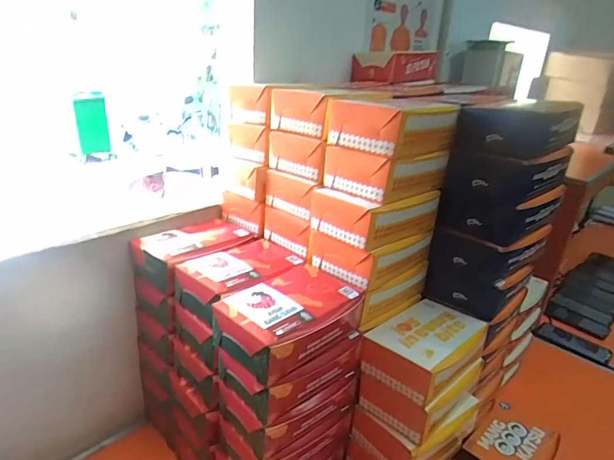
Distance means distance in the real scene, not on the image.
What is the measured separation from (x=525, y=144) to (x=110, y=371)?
0.765 metres

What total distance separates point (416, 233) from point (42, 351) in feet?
2.035

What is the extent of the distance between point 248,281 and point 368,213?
0.633ft

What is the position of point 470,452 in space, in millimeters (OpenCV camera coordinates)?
(282, 386, 741)

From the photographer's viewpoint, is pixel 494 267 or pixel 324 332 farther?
pixel 494 267

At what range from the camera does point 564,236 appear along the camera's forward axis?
1064 mm

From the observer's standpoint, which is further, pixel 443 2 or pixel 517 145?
pixel 443 2

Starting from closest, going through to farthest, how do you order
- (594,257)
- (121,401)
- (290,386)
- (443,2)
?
(290,386) → (121,401) → (443,2) → (594,257)

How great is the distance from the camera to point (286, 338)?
0.494 meters

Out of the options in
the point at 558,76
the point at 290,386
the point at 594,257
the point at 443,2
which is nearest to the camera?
the point at 290,386

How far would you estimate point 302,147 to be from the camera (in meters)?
0.655

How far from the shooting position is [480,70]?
4.258ft

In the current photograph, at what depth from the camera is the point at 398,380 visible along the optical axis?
58.9cm

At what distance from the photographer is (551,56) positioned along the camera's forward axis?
2043mm

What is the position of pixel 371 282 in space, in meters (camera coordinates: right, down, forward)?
(0.090, 0.074, 0.604)

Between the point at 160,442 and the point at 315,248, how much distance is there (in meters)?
0.476

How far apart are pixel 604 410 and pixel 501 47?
3.675 feet

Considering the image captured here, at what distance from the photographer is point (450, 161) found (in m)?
0.670

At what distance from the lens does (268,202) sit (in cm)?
73.0

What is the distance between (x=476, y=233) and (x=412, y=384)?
0.248 m

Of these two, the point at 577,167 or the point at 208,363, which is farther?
the point at 577,167

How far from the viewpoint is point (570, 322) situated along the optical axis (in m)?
1.288

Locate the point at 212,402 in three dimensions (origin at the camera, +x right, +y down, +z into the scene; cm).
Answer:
(-13.7, 25.1, 62.2)
